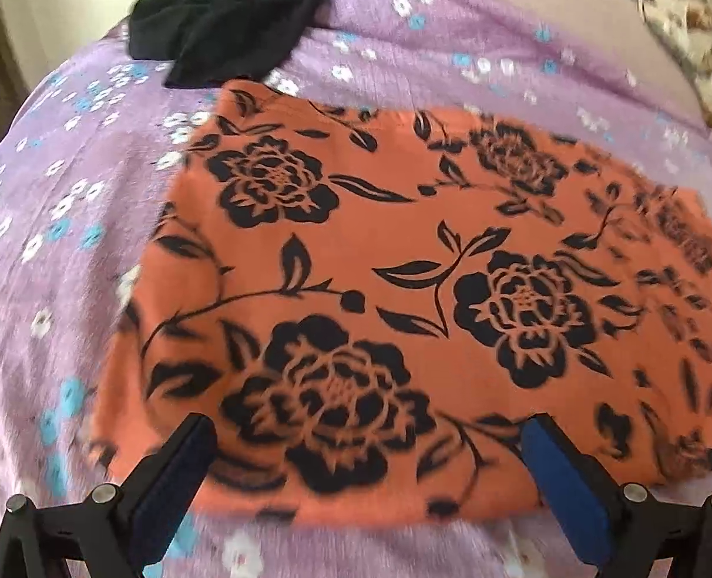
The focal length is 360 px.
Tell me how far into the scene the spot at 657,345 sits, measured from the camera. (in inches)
roughly 5.7 in

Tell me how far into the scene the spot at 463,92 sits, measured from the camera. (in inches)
roughly 12.4 in

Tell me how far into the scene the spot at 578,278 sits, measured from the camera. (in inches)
roughly 6.6 in

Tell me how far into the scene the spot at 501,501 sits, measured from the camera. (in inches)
roughly 4.2 in

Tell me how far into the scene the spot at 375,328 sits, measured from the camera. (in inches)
roughly 5.7 in

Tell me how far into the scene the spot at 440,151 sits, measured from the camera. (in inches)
roughly 8.9 in

